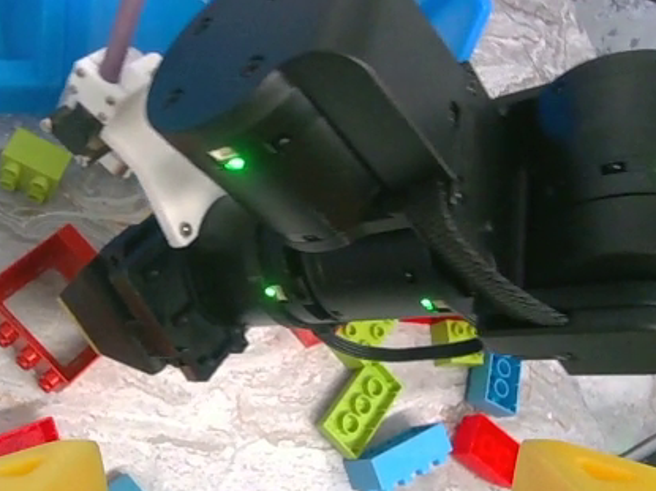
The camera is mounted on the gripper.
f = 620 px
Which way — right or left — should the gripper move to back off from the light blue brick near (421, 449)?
left
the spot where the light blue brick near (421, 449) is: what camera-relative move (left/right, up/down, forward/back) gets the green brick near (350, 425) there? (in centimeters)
4.5 right, 1.3 down, 0.6 back
